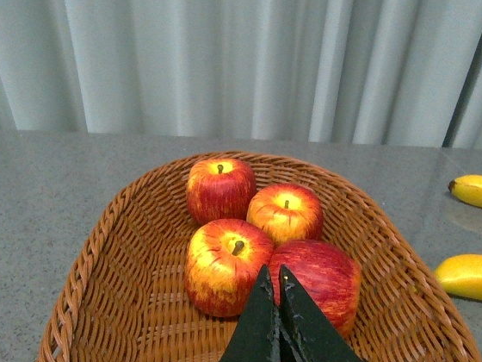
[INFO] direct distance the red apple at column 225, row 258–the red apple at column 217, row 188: 9 cm
